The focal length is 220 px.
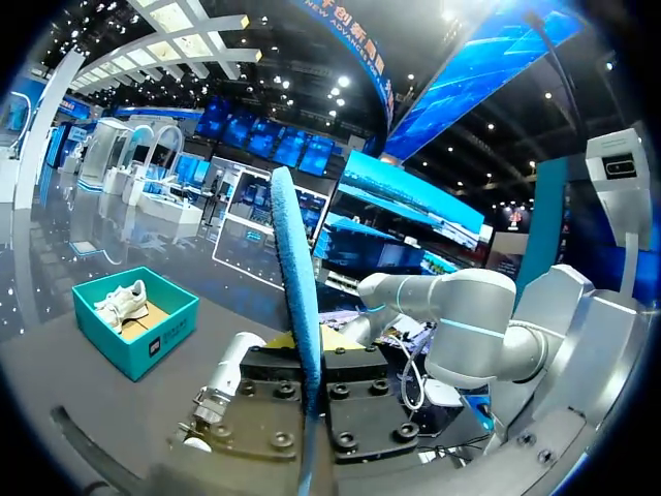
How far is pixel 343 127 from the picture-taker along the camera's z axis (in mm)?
6145

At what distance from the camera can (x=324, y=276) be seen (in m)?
2.440

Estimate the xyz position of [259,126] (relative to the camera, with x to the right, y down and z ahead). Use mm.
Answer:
(-2047, -3893, 6081)

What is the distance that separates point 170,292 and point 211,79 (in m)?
6.921

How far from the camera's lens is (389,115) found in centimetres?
449.9

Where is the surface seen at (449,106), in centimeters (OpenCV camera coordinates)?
(255.5, -283.5, 318.7)

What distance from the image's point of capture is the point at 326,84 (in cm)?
427.1

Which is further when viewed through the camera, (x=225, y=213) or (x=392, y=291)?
(x=225, y=213)

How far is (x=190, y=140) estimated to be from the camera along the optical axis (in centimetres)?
566.1

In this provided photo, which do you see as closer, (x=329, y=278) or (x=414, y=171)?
(x=329, y=278)

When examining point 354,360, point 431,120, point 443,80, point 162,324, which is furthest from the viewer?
point 431,120

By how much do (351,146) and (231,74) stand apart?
13.702 ft

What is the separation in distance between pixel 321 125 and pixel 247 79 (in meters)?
2.786

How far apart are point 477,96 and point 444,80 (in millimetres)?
696

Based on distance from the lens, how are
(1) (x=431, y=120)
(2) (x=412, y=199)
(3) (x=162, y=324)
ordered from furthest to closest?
(1) (x=431, y=120), (2) (x=412, y=199), (3) (x=162, y=324)

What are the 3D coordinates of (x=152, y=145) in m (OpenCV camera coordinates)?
(-4.059, -2.427, 3.574)

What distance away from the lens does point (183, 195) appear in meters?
4.879

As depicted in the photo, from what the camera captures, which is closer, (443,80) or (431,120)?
(443,80)

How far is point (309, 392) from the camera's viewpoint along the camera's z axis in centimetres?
7.9

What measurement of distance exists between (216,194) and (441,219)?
596.5 cm

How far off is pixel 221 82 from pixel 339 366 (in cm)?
741.7

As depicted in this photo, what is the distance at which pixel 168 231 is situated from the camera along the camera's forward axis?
12.783 feet

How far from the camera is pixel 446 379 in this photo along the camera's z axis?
233 mm
